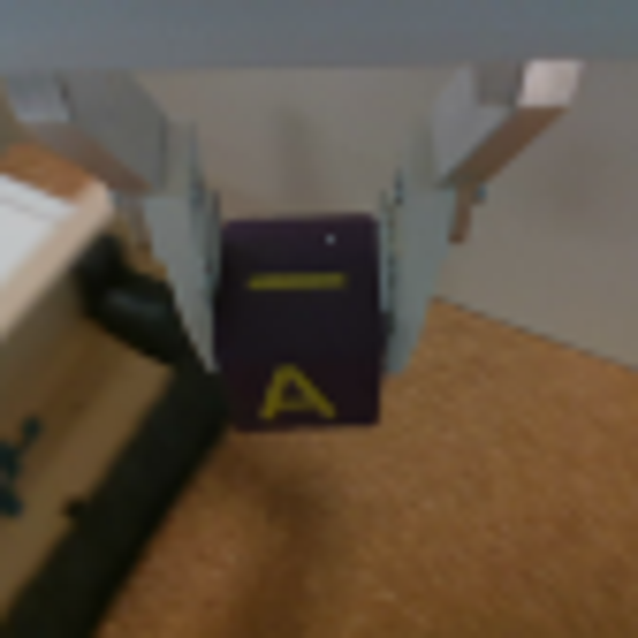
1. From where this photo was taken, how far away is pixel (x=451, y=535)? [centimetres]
43.8 cm from the camera.
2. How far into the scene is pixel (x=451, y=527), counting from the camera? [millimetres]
Around 441 mm.
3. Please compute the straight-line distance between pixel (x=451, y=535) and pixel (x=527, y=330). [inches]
Roughly 5.8 in in a straight line.
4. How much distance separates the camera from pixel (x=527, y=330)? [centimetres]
I'd estimate 51.2 cm.
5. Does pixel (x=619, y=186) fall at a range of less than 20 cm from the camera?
No
